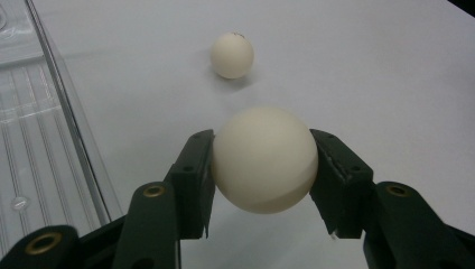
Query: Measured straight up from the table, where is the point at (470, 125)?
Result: It's 0.0 cm up.
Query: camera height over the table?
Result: It's 16.7 cm up.
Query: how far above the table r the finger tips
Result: The drop is 7.2 cm.
